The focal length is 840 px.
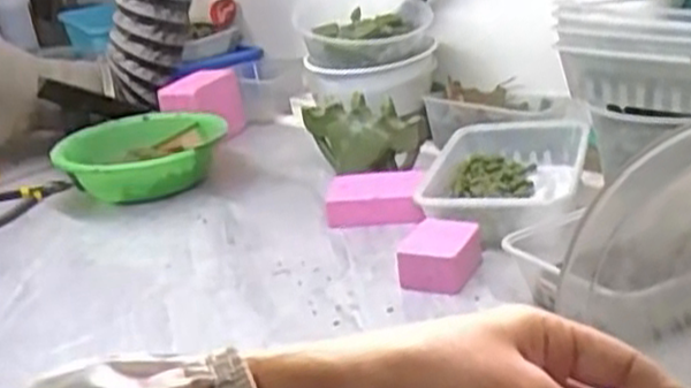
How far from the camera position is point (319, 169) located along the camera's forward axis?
979mm

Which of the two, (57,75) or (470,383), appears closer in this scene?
(470,383)

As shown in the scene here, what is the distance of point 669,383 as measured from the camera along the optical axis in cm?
31.0

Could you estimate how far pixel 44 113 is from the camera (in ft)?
3.829

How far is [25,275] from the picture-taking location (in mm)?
867

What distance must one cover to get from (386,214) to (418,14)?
31.3 cm

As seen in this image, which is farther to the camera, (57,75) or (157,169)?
(57,75)

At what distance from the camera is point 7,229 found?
968 millimetres

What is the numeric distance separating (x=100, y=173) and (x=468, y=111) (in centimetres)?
41.9

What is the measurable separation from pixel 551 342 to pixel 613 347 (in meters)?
0.027

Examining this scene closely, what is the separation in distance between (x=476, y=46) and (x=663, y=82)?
443 millimetres

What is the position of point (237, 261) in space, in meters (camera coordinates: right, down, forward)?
(-0.106, 0.067, 0.833)

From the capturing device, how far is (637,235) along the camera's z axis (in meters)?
0.434

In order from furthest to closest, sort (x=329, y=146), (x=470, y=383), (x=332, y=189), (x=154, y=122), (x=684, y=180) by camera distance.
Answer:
(x=154, y=122)
(x=329, y=146)
(x=332, y=189)
(x=684, y=180)
(x=470, y=383)

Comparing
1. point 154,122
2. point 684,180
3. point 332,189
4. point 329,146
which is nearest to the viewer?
point 684,180

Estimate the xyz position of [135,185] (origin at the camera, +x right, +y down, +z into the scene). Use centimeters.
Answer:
(-23.8, -0.9, 97.0)

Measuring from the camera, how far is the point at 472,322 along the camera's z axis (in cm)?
29.4

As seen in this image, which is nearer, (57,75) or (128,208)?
(128,208)

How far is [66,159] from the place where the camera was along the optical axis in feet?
3.317

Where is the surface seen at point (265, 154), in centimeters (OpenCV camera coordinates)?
(-10.4, -5.1, 110.9)

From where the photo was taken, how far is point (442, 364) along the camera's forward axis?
26.8cm

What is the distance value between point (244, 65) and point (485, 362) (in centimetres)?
108.1

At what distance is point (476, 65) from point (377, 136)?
34.9 cm
